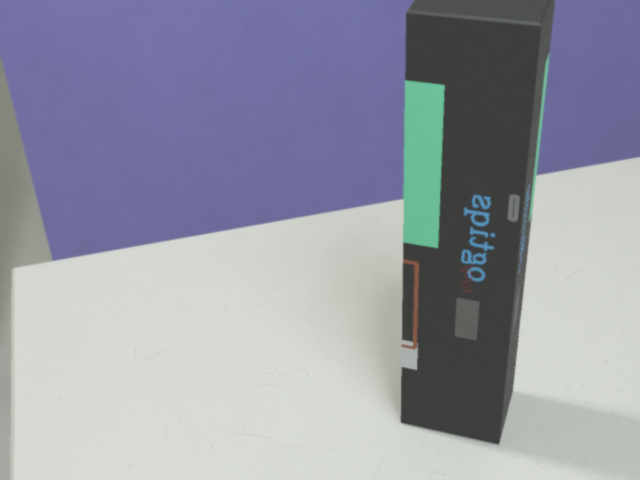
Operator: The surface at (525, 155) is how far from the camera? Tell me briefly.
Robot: It's about 32.6 cm away.
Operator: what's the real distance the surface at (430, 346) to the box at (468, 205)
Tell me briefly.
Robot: About 7.2 cm apart.
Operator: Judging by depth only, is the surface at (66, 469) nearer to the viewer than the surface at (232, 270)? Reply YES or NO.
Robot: YES
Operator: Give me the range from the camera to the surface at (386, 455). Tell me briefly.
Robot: It's roughly 40.9 cm from the lens.
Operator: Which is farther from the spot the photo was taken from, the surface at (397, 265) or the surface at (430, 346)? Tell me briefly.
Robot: Looks like the surface at (397, 265).
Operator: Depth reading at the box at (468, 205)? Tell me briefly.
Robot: 34.6 cm, roughly.
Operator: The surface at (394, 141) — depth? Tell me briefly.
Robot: Around 89.1 cm.
